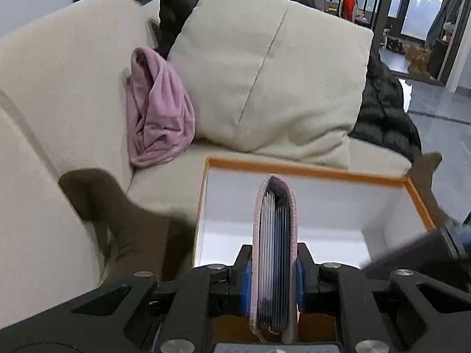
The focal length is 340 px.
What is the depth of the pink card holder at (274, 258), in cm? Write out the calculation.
Real size: about 1.7 cm
Edge pixels: (252, 258), (296, 260)
Size in pixels = sqrt((296 - 252)^2 + (260 - 258)^2) = 44 px
Distance = focal length * real size / size in pixels = 340 * 1.7 / 44 = 13.1 cm
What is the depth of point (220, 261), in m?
0.43
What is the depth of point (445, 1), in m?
2.88
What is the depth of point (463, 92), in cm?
258.3
